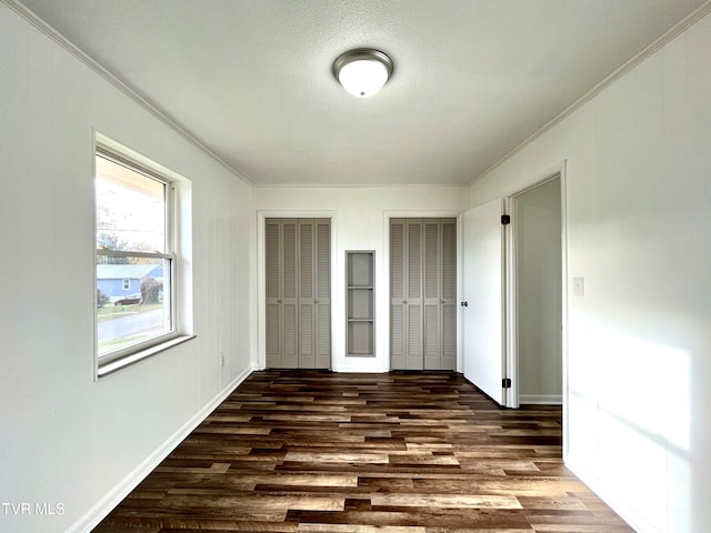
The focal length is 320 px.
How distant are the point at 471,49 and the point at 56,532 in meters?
2.98

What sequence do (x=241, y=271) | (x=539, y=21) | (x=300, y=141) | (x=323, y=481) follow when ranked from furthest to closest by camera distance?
(x=241, y=271), (x=300, y=141), (x=323, y=481), (x=539, y=21)

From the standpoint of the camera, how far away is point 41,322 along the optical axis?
1420 millimetres

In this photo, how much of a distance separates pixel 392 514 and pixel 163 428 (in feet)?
5.57

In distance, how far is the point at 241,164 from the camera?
11.2 ft

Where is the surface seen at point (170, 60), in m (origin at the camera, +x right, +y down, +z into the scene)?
(-0.95, -1.06, 1.66)

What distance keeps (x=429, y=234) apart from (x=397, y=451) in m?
2.71

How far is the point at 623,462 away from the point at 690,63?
2.00 m

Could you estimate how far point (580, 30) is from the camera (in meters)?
1.43

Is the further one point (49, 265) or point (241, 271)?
point (241, 271)

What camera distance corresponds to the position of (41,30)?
4.61 ft

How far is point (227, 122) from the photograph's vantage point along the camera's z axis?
2393mm

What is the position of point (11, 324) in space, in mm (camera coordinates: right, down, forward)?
(-1380, 234, 1293)

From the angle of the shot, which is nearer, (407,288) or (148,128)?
(148,128)

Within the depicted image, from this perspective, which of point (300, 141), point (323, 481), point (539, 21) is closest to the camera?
point (539, 21)

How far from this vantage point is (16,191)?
1315 millimetres

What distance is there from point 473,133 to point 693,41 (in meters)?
1.32

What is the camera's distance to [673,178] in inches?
58.4

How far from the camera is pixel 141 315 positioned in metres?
2.30

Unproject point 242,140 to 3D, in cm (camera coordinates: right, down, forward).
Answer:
(-96, -107, 274)

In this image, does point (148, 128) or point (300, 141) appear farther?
point (300, 141)

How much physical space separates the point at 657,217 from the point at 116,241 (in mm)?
3013

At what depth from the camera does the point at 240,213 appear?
12.7 ft
